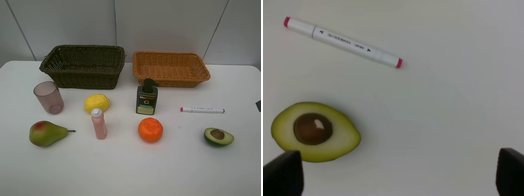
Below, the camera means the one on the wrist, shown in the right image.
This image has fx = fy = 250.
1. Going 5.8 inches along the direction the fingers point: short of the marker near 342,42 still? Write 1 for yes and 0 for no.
1
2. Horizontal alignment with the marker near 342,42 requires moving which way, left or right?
That's left.
